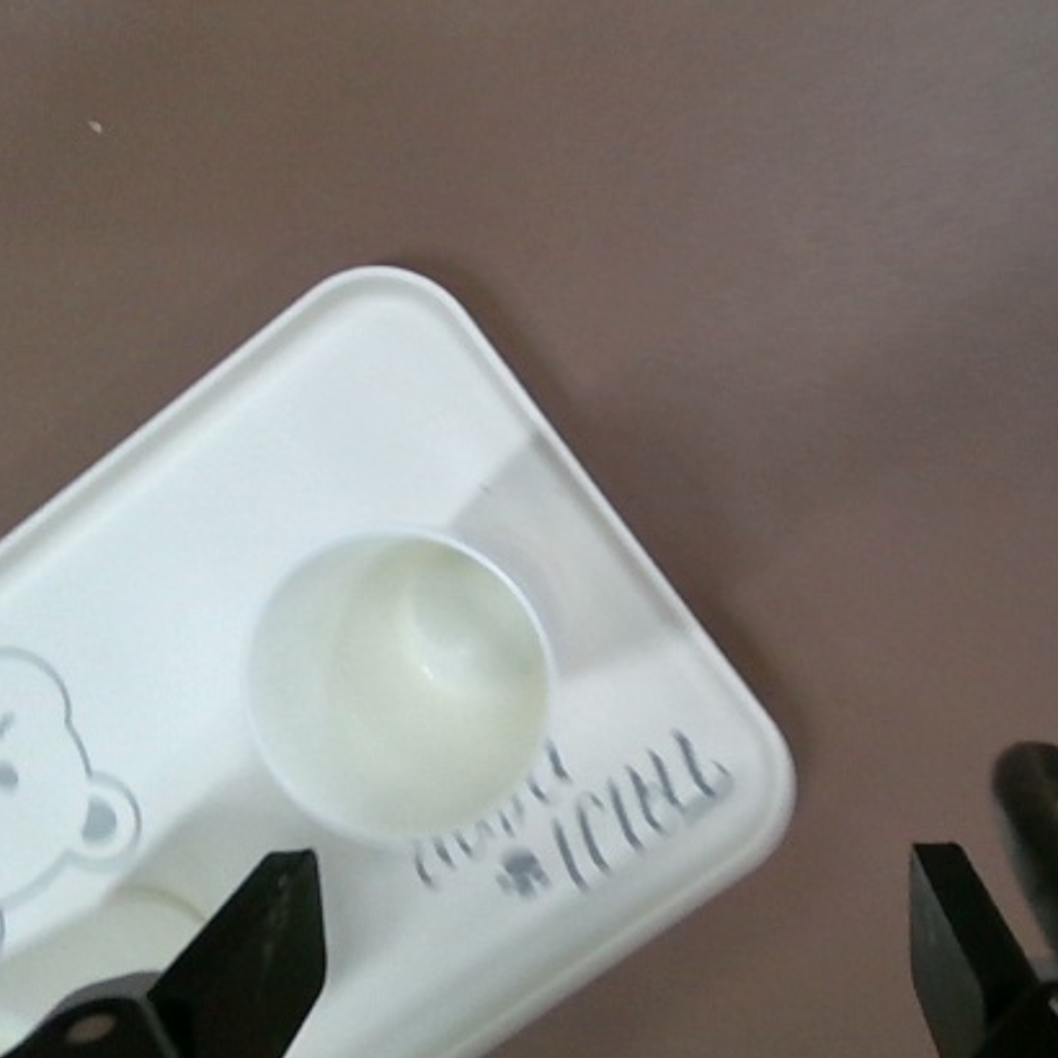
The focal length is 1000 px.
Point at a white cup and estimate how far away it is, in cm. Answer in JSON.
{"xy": [401, 659], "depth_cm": 31.9}
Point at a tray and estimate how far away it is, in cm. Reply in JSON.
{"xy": [58, 775], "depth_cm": 33.2}
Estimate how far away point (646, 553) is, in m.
0.317
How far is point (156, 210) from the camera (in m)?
0.316
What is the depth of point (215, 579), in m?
0.323
